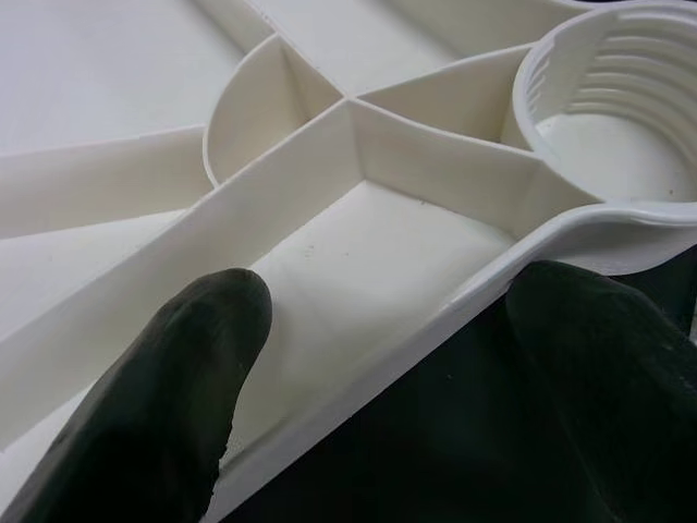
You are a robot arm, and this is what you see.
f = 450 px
hey which is further back, pixel (574, 269) or pixel (398, 192)

Pixel (398, 192)

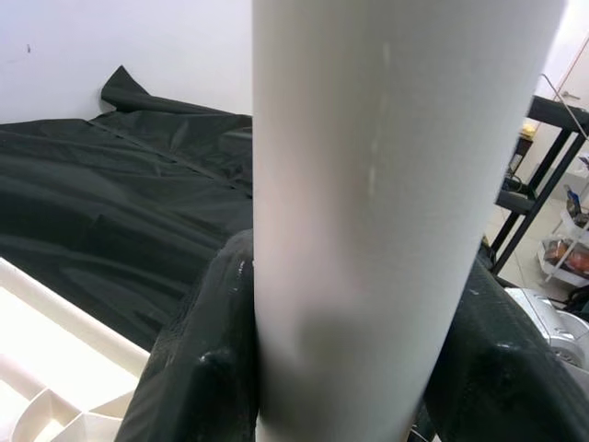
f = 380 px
hey which is further back, pixel (75, 403) or the leg at (368, 202)

Pixel (75, 403)

